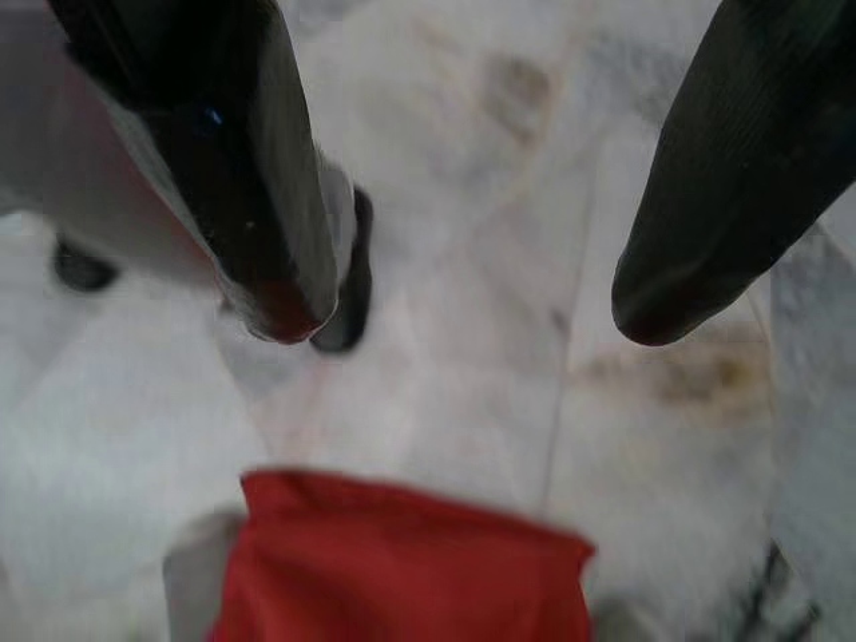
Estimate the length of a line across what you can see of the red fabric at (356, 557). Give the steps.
Real size ~ 36.7 cm
Endpoints: (230, 557), (587, 557)
Size in the image = 587 - 230 = 357 px
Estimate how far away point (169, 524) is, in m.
0.58
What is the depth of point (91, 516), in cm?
57.3
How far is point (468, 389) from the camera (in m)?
0.61
